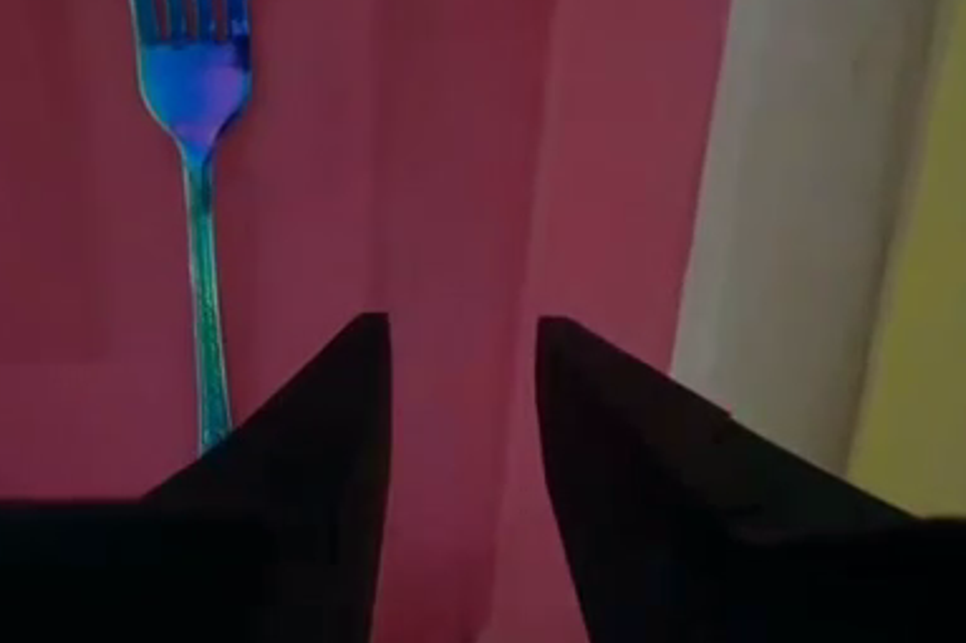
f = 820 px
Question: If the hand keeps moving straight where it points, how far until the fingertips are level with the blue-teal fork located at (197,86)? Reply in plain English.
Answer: Moving straight along its axis, the tool tip reaches the level of the blue-teal fork located at (197,86) after 9 cm.

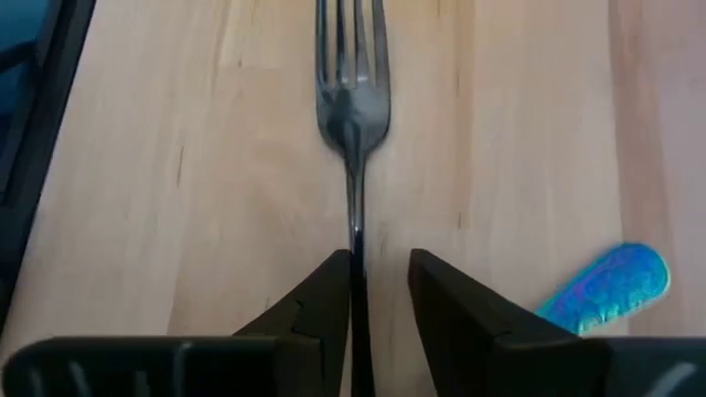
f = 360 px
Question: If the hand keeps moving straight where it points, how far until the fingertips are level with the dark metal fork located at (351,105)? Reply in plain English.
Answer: Moving straight along its axis, the tool tip reaches the level of the dark metal fork located at (351,105) after 1 cm.

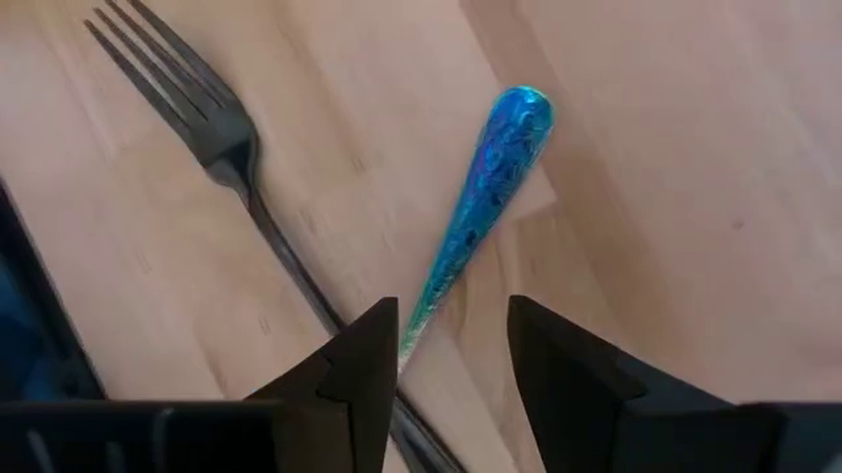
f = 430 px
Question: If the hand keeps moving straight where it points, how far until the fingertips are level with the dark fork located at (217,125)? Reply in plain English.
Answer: Moving straight along its axis, the tool tip reaches the level of the dark fork located at (217,125) after 5 cm.

